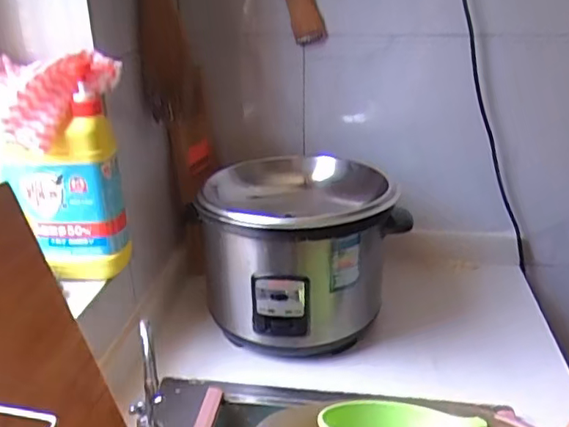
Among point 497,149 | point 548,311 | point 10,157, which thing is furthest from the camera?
point 548,311

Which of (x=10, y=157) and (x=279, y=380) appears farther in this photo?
(x=279, y=380)

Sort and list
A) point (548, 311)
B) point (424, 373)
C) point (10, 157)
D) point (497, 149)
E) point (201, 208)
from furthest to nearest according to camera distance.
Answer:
point (548, 311) > point (497, 149) > point (424, 373) > point (201, 208) > point (10, 157)

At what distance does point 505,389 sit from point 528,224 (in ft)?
0.964

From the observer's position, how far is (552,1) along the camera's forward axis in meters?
0.882

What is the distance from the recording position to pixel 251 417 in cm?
72.0

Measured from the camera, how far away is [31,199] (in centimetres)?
67.1

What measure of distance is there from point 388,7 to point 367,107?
0.293 metres

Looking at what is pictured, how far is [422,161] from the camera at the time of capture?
4.423 ft

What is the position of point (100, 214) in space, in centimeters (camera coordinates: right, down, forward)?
(-23.0, 0.1, 69.8)

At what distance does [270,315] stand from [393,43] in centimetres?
53.2

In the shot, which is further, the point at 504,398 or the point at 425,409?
the point at 504,398

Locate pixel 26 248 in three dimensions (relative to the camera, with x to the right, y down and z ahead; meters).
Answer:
(-0.217, 0.029, 0.471)

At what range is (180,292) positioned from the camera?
3.043 feet

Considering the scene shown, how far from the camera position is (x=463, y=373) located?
2.683 feet

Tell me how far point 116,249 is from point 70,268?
6.1 cm

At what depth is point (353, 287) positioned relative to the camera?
0.747 metres

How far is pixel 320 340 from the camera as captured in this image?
76.5 cm

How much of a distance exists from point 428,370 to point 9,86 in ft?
2.159

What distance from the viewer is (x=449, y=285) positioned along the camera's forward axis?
1004 millimetres

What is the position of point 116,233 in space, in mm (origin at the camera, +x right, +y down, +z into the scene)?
(-213, 26, 710)

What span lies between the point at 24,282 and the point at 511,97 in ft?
2.520

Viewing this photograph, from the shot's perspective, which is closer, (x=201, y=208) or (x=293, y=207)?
(x=201, y=208)
